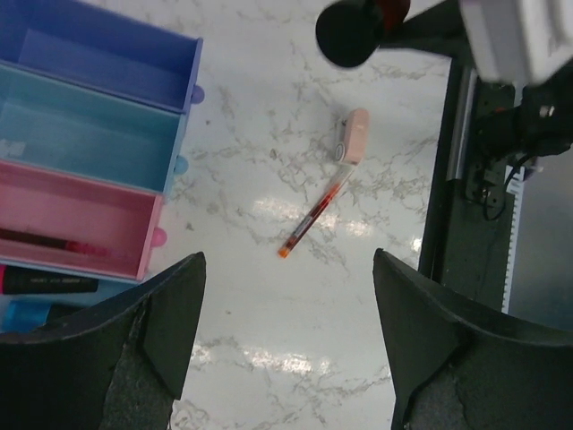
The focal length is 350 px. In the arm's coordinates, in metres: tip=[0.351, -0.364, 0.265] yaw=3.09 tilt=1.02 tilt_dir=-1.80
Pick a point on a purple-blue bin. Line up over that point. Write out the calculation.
Purple-blue bin: at (74, 42)
Spot straight below the gripper: (227, 257)
Error right in the image ~ -0.159 m
Error up in the image ~ 0.218 m
Image right, in the arm's axes = (cos(yaw), sin(yaw)) = (cos(3.09), sin(3.09)) = (-0.999, 0.052)
Image up, in the arm's axes = (-sin(yaw), cos(yaw)) = (-0.052, -0.999)
Move = error right * image right + error up * image up = -0.159 * (-0.999, 0.052) + 0.218 * (-0.052, -0.999) = (0.148, -0.226) m
New position = tip + move = (0.351, -0.364) + (0.148, -0.226) = (0.499, -0.590) m
Length of the move = sqrt(0.148**2 + (-0.226)**2) = 0.270 m
Lined up before moving (within 0.02 m)? 0.270 >= 0.02, so no
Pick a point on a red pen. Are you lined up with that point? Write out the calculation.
Red pen: at (346, 170)
Spot straight below the gripper: (227, 257)
Error right in the image ~ 0.147 m
Error up in the image ~ 0.108 m
Image right, in the arm's axes = (cos(yaw), sin(yaw)) = (cos(3.09), sin(3.09)) = (-0.999, 0.052)
Image up, in the arm's axes = (-sin(yaw), cos(yaw)) = (-0.052, -0.999)
Move = error right * image right + error up * image up = 0.147 * (-0.999, 0.052) + 0.108 * (-0.052, -0.999) = (-0.152, -0.100) m
New position = tip + move = (0.351, -0.364) + (-0.152, -0.100) = (0.199, -0.464) m
Length of the move = sqrt((-0.152)**2 + (-0.100)**2) = 0.182 m
Lined up (within 0.02 m)? 0.182 >= 0.02, so no
